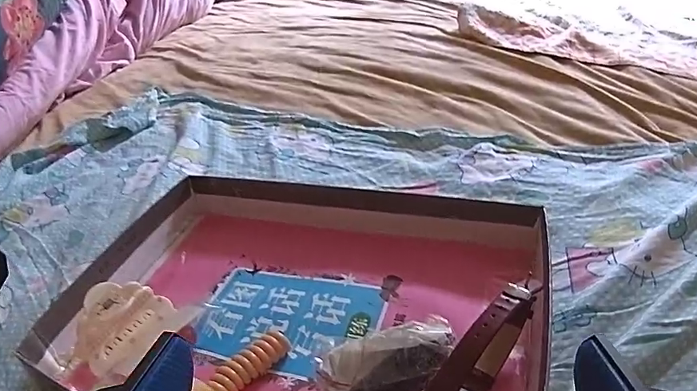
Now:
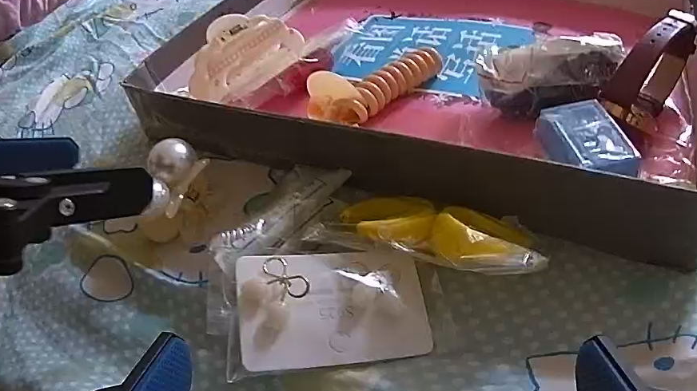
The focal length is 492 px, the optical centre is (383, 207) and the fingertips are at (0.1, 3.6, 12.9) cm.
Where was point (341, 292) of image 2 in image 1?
out of view
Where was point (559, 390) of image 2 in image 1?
out of view
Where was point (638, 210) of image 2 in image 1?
out of view
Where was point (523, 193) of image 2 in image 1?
out of view
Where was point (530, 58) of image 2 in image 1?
[361, 357]
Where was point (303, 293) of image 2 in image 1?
out of view
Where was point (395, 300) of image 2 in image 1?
out of view
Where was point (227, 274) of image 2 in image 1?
out of view
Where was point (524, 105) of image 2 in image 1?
out of view
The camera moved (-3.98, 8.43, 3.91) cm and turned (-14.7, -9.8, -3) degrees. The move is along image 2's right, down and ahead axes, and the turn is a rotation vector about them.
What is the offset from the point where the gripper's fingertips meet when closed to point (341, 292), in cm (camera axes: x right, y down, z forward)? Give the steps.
Same point in image 1: out of view, so can't triangulate
Estimated depth ≈ 16.2 cm
Right of the camera = (x - centre x) * depth / focal length = (341 - 383) * 16.2 / 492 = -1.4 cm
Down from the camera = (y - centre y) * depth / focal length = (292 - 207) * 16.2 / 492 = 2.8 cm
From the fingertips = (right, down, depth) - fingertips = (-1.4, 2.8, 16.2) - (0.1, 3.6, 12.9) = (-1.5, -0.8, 3.3) cm
Would the fingertips close on that exact spot? no
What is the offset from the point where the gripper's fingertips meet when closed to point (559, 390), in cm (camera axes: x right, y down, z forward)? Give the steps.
Same point in image 1: out of view, so can't triangulate
Estimated depth ≈ 14.0 cm
Right of the camera ≈ 5.5 cm
Down from the camera ≈ 5.8 cm
From the fingertips = (right, down, depth) - fingertips = (5.5, 5.8, 14.0) - (0.1, 3.6, 12.9) = (5.4, 2.2, 1.1) cm
Would the fingertips close on that exact spot? no
